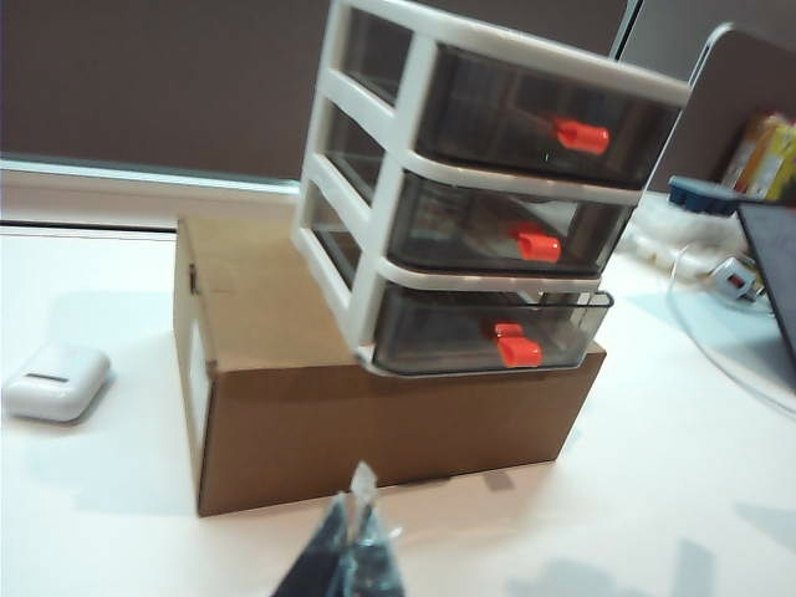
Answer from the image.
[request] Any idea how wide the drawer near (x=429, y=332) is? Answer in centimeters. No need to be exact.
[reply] Best guess: 4 centimeters.
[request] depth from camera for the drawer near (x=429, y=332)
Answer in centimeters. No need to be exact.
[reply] Roughly 28 centimeters from the viewpoint.
